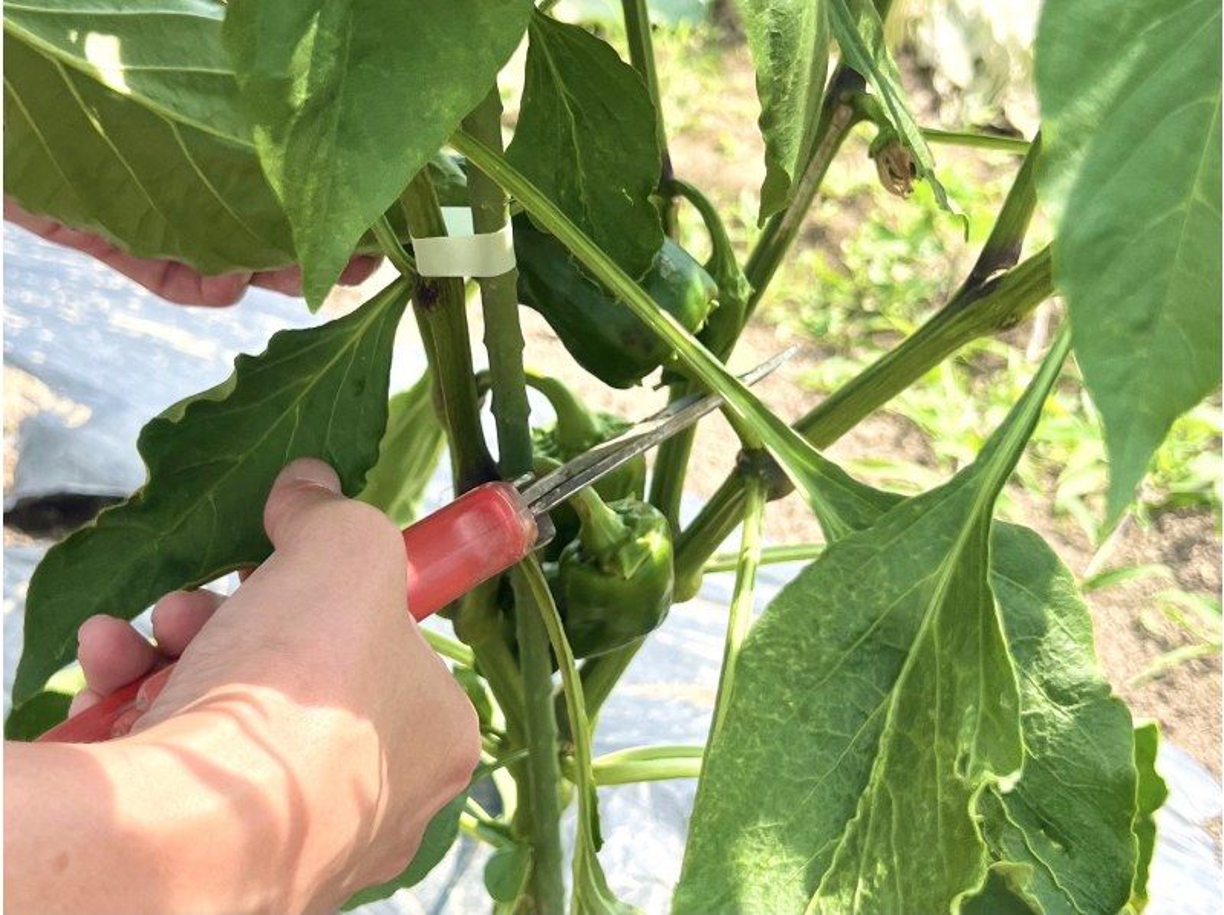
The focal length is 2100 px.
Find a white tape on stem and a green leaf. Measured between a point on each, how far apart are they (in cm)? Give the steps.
White tape on stem: at (464, 248), depth ≈ 44.4 cm
Green leaf: at (218, 479), depth ≈ 48.6 cm
Gap across the image ≈ 7.8 cm
Depth gap = 48.6 - 44.4 = 4.2 cm
Straight-line distance = sqrt(gap across the image^2 + depth gap^2) = sqrt(7.8^2 + 4.2^2) = 8.9 cm
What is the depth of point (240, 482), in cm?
48.6
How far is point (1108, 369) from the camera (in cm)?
32.2
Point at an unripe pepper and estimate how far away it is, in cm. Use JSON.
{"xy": [602, 311], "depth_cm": 49.9}
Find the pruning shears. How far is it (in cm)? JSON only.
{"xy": [455, 547], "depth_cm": 46.9}
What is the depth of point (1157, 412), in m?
0.321
